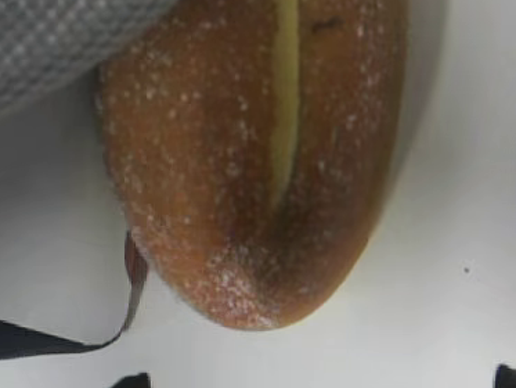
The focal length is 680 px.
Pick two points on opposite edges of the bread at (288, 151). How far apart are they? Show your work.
Physical size ≈ 6.2 cm
Edges: (105, 151), (393, 151)
Apparent size = 393 - 105 = 288 px
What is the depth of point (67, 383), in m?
0.25
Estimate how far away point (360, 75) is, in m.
0.13
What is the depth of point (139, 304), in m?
0.23
